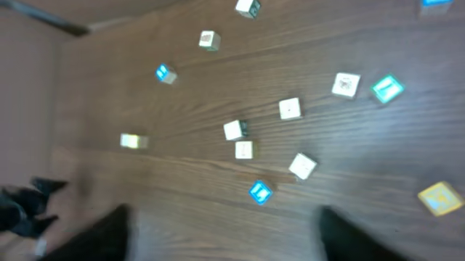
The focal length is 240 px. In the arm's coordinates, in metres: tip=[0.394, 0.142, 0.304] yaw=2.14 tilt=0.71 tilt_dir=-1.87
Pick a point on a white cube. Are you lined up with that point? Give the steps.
White cube: at (302, 166)
Going straight down, the gripper lands at: (327, 168)
Gap right in the image ≈ -0.033 m
Gap up in the image ≈ 0.003 m
Image right, in the arm's axes = (cos(yaw), sin(yaw)) = (cos(2.14), sin(2.14)) = (-0.539, 0.842)
Image up, in the arm's axes = (-sin(yaw), cos(yaw)) = (-0.842, -0.539)
Move = gap right × image right + gap up × image up = -0.033 × (-0.539, 0.842) + 0.003 × (-0.842, -0.539) = (0.015, -0.029) m
Goal = tip + move = (0.394, 0.142) + (0.015, -0.029) = (0.409, 0.113) m
Length of the move = √(0.015² + (-0.029)²) = 0.033 m
Lined up (within 0.02 m)? 0.033 ≥ 0.02, so no
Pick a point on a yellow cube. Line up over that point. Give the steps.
Yellow cube: at (439, 198)
Going straight down, the gripper lands at: (327, 168)
Gap right in the image ≈ 0.127 m
Gap up in the image ≈ -0.028 m
Image right, in the arm's axes = (cos(yaw), sin(yaw)) = (cos(2.14), sin(2.14)) = (-0.539, 0.842)
Image up, in the arm's axes = (-sin(yaw), cos(yaw)) = (-0.842, -0.539)
Move = gap right × image right + gap up × image up = 0.127 × (-0.539, 0.842) + (-0.028) × (-0.842, -0.539) = (-0.045, 0.122) m
Goal = tip + move = (0.394, 0.142) + (-0.045, 0.122) = (0.349, 0.264) m
Length of the move = √((-0.045)² + 0.122²) = 0.130 m
Lined up to begin with (within 0.02 m)? 0.130 ≥ 0.02, so no
